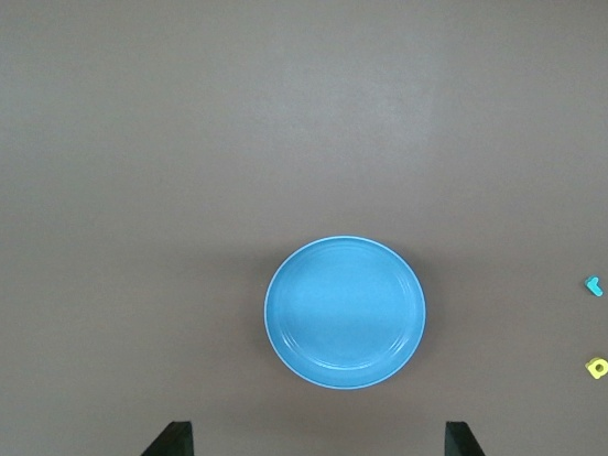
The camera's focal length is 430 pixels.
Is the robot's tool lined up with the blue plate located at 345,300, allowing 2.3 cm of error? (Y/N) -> Y.
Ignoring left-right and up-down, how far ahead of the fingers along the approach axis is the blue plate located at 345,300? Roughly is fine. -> 15 in in the pointing direction.
